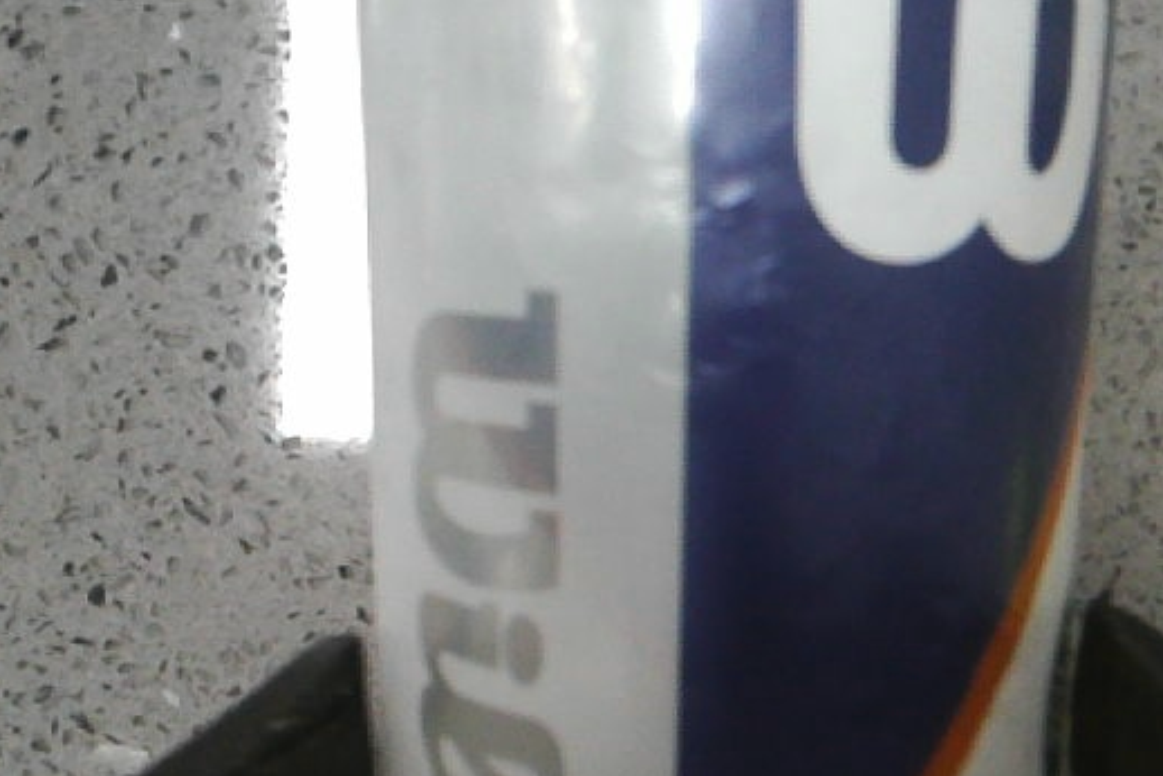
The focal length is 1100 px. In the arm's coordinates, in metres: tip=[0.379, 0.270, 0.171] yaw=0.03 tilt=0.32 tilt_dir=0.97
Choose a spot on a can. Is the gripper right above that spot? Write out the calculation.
Can: pixel (736, 160)
Where the gripper would land: (729, 705)
Offset right in the picture ~ -0.003 m
Offset up in the picture ~ 0.054 m
Picture right, in the arm's axes = (cos(yaw), sin(yaw)) = (cos(0.03), sin(0.03)) = (1.000, 0.030)
Picture up, in the arm's axes = (-sin(yaw), cos(yaw)) = (-0.030, 1.000)
Move = offset right * picture right + offset up * picture up = -0.003 * (1.000, 0.030) + 0.054 * (-0.030, 1.000) = (-0.005, 0.054) m
Target = tip + move = (0.379, 0.270) + (-0.005, 0.054) = (0.374, 0.324) m
Distance to move = sqrt((-0.005)**2 + 0.054**2) = 0.054 m
Lined up (within 0.02 m)? 0.054 >= 0.02, so no
